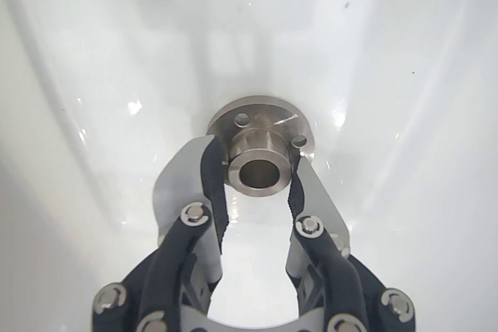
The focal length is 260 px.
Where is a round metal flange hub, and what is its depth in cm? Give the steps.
Position in the image: (263, 134)
Edge pixels: (246, 97), (281, 189)
Apparent size = sqrt((281 - 246)**2 + (189 - 97)**2) = 98 px
Physical size ~ 4.9 cm
Distance from the camera = focal length * physical size / apparent size = 260 * 4.9 / 98 = 13.0 cm
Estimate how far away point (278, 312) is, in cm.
28.4
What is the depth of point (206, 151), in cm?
11.2
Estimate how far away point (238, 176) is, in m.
0.127
